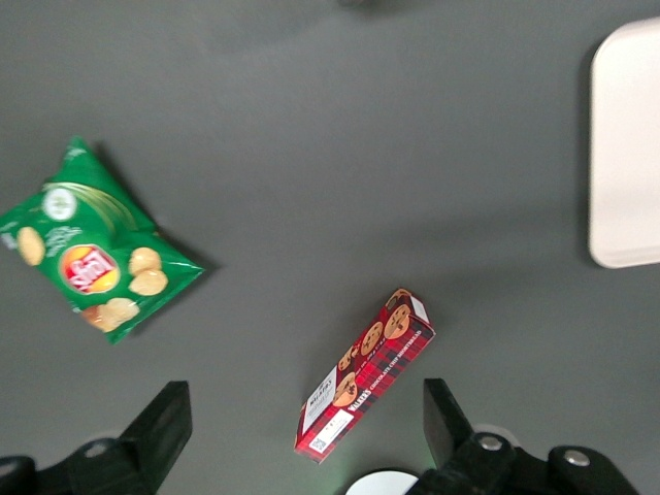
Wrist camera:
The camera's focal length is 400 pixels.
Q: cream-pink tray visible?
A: Yes.
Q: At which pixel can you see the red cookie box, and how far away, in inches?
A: 366,374, 18.0 in
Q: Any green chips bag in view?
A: Yes.
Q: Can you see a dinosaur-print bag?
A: No.
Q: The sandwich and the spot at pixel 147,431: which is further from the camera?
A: No sandwich in this image.
